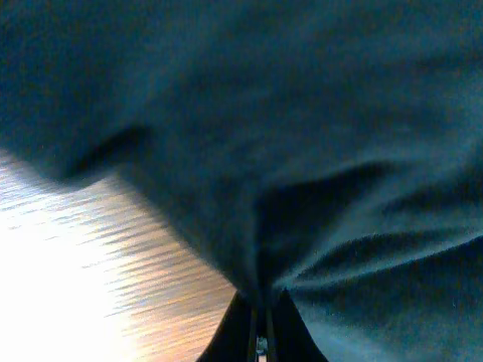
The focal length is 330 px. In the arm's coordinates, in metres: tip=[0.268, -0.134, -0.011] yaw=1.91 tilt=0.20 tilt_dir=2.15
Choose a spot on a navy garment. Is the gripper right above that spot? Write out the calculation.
Navy garment: at (346, 136)
Going straight down, the gripper lands at: (260, 288)
Offset right in the picture: about 0.024 m
Offset up in the picture: about 0.046 m
Picture right, in the arm's axes = (cos(yaw), sin(yaw)) = (cos(1.91), sin(1.91)) = (-0.333, 0.943)
Picture up, in the arm's axes = (-sin(yaw), cos(yaw)) = (-0.943, -0.333)
Move = offset right * picture right + offset up * picture up = 0.024 * (-0.333, 0.943) + 0.046 * (-0.943, -0.333) = (-0.051, 0.007) m
Target = tip + move = (0.268, -0.134) + (-0.051, 0.007) = (0.217, -0.127) m
Length of the move = sqrt((-0.051)^2 + 0.007^2) = 0.051 m
Lined up (within 0.02 m)? 0.051 >= 0.02, so no
